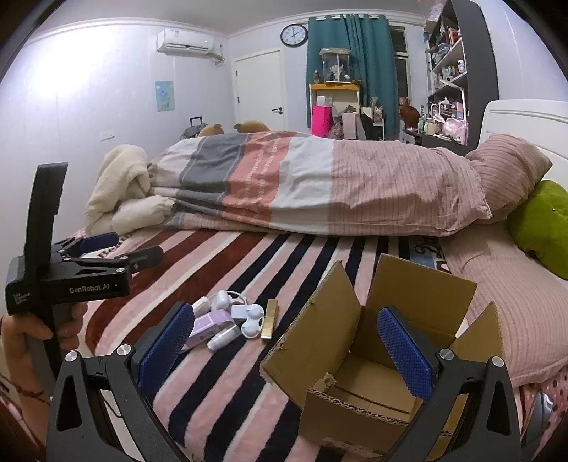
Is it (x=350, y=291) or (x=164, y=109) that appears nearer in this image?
(x=350, y=291)

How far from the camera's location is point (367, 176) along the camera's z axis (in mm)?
533

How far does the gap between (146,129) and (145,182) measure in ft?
6.300

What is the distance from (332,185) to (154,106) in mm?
2572

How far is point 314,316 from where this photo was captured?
18.4 centimetres

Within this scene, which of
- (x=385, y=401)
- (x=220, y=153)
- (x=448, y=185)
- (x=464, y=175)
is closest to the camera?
(x=385, y=401)

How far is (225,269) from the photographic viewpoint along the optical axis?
1.653 feet

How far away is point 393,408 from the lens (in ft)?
0.672

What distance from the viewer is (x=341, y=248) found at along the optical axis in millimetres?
567

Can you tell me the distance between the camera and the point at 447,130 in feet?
3.420

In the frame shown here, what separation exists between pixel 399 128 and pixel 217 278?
2.861 metres

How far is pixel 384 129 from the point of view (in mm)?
2250

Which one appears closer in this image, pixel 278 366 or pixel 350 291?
pixel 278 366

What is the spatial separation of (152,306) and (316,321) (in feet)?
1.227

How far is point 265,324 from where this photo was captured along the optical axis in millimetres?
350

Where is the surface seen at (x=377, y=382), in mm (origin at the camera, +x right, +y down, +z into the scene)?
(136, 201, 246)

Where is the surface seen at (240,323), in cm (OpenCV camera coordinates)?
(-7.6, 14.7, 37.1)
